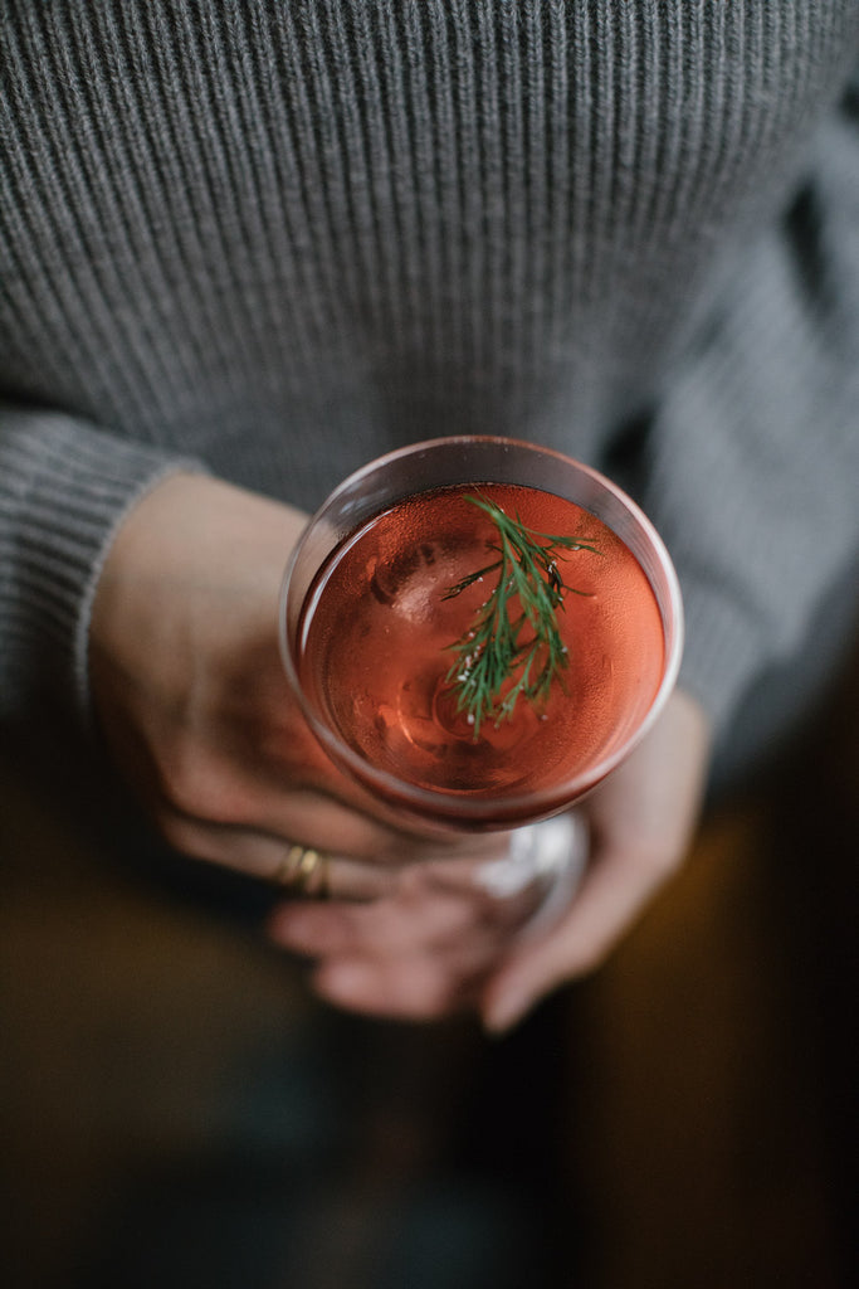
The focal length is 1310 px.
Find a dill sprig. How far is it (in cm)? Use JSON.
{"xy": [512, 623], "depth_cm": 32.7}
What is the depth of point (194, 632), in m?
0.374
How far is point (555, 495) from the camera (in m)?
0.339
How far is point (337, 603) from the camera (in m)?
0.340
